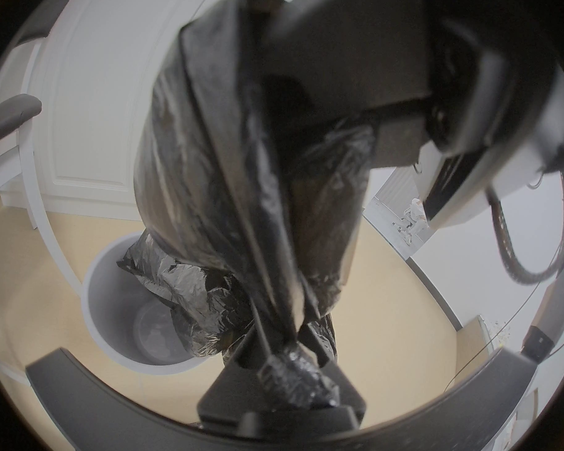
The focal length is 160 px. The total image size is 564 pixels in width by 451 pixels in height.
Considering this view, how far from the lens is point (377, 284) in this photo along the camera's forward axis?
954mm

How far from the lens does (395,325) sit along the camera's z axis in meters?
0.702

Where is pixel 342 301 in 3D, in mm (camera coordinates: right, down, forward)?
(285, 354, 683)

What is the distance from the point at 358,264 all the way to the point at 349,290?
0.315m

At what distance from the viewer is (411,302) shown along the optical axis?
3.224 feet

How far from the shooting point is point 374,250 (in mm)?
1374

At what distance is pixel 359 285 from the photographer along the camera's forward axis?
2.774 feet

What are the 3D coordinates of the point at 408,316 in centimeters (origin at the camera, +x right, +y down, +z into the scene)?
(86.9, 62.4, 82.7)

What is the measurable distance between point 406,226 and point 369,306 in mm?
3262

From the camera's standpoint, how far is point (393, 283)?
3.506ft

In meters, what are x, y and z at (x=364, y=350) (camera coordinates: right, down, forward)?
(0.342, 0.513, 0.512)

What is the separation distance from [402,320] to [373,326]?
345 millimetres

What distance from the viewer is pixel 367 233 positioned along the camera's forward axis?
164.7 cm

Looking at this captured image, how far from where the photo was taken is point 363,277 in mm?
937

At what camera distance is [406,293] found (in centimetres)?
106.4
